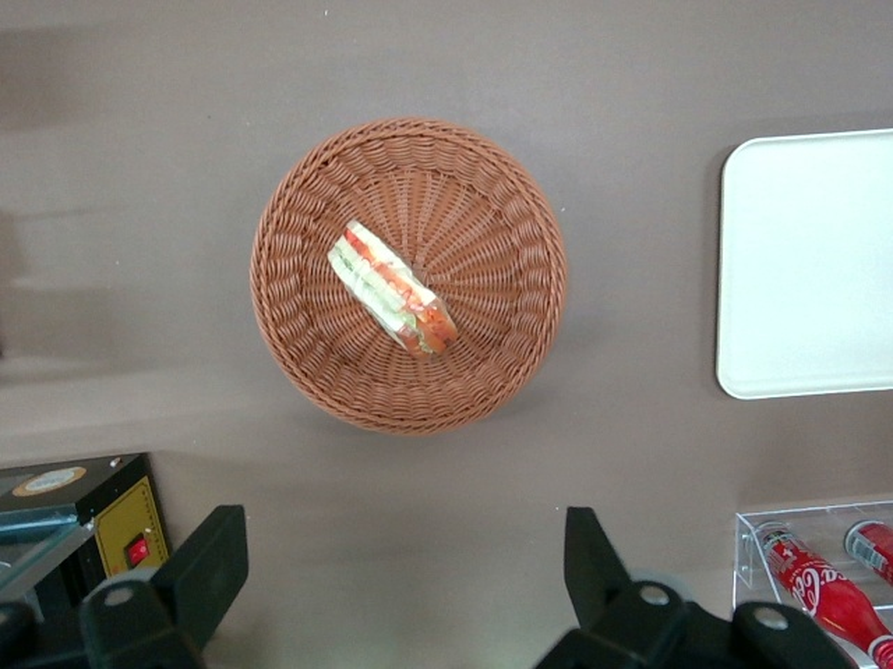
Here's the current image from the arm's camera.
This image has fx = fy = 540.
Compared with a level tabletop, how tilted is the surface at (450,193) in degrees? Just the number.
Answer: 2
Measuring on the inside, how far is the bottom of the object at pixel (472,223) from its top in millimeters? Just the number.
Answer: 43
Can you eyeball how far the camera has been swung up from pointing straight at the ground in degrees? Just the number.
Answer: 11
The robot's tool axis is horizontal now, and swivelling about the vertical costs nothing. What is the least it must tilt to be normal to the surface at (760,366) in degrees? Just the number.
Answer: 89
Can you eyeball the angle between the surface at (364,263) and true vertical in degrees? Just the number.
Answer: 40
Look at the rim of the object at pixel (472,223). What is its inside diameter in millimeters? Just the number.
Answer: 272
